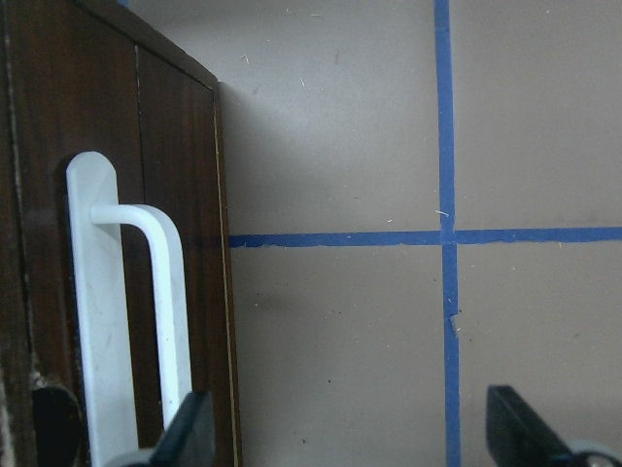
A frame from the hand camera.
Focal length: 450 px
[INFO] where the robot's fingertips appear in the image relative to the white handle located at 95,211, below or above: below
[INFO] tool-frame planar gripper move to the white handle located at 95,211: left by 10 centimetres, up by 7 centimetres
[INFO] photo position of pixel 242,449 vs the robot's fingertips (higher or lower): lower
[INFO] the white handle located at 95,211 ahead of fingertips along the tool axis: 2 centimetres
